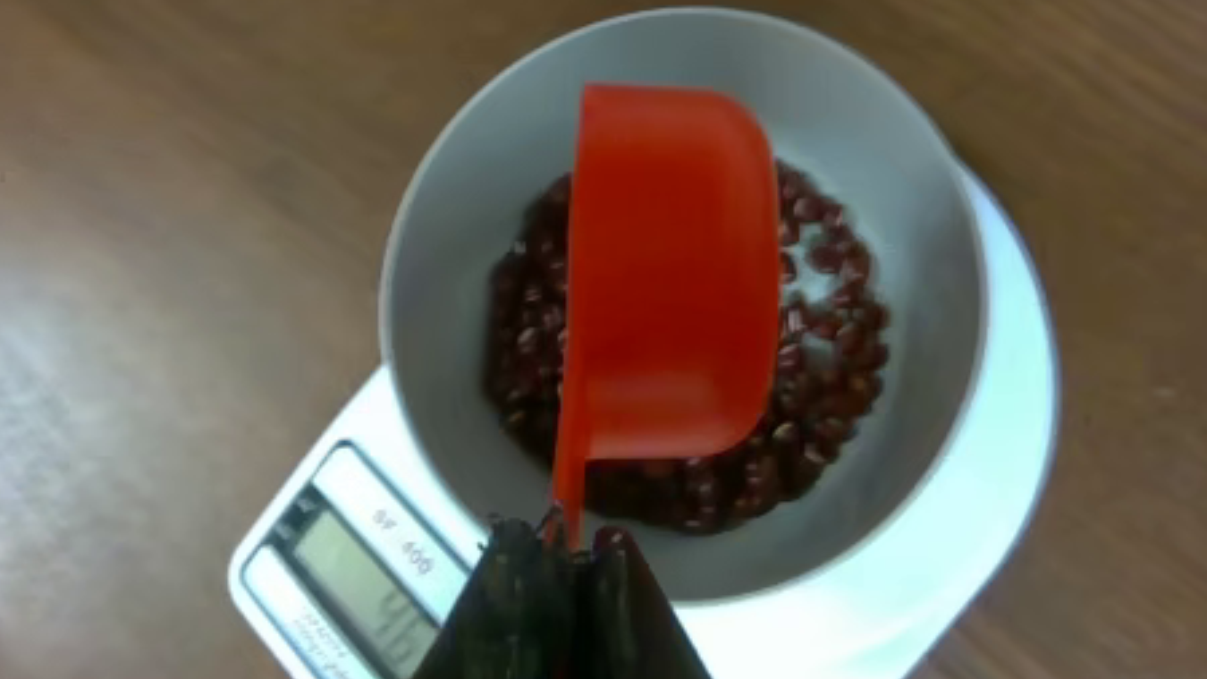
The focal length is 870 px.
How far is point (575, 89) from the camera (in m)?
0.199
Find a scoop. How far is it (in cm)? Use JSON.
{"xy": [671, 229], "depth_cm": 12.6}
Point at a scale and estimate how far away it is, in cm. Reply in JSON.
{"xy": [360, 548], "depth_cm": 24.4}
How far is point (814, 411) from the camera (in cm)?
19.8
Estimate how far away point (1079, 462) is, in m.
0.222
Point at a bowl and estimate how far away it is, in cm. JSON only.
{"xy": [848, 130], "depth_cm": 18.9}
